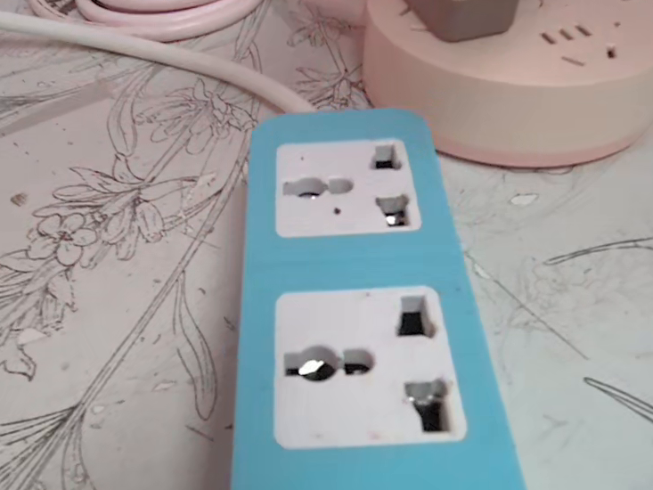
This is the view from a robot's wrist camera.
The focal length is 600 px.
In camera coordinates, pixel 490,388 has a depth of 4 in.
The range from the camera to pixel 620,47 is 7 in.
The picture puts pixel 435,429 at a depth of 4 in.
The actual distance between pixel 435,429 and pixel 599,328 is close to 3 in.
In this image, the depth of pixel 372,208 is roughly 5 in.
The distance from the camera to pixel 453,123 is 7 in.
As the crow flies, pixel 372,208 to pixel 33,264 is 4 in.
